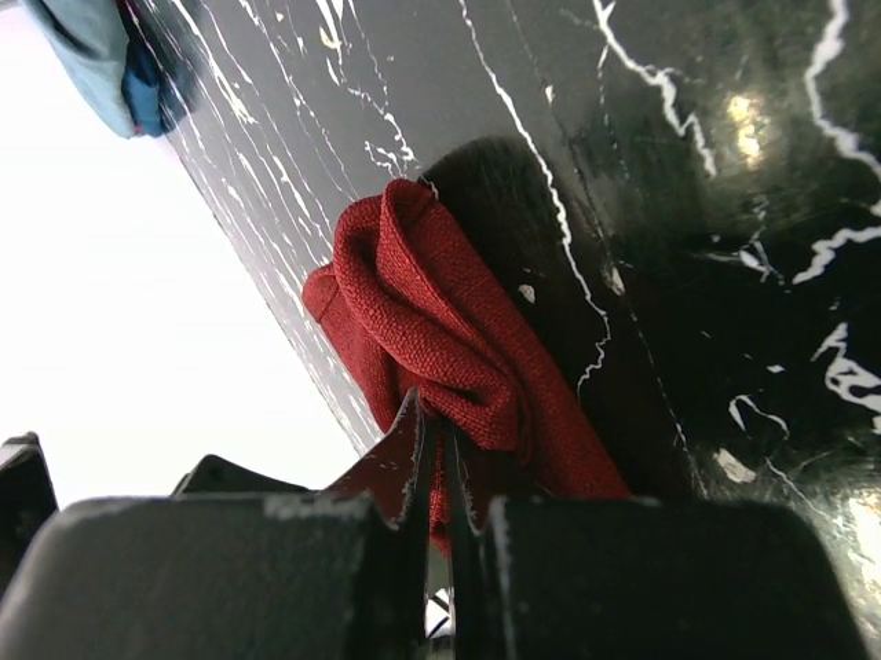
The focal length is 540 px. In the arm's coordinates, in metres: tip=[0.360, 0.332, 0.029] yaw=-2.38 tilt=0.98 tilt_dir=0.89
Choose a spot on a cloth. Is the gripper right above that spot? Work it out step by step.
Cloth: at (410, 310)
Spot straight below the gripper: (487, 376)
Error right in the image ≈ -0.006 m
Error up in the image ≈ 0.039 m
Image right, in the arm's axes = (cos(yaw), sin(yaw)) = (cos(-2.38), sin(-2.38)) = (-0.724, -0.690)
Image up, in the arm's axes = (-sin(yaw), cos(yaw)) = (0.690, -0.724)
Move = error right × image right + error up × image up = -0.006 × (-0.724, -0.690) + 0.039 × (0.690, -0.724) = (0.031, -0.024) m
Target = tip + move = (0.360, 0.332) + (0.031, -0.024) = (0.391, 0.308) m
Length of the move = √(0.031² + (-0.024)²) = 0.039 m
Lined up (within 0.02 m)? 0.039 ≥ 0.02, so no
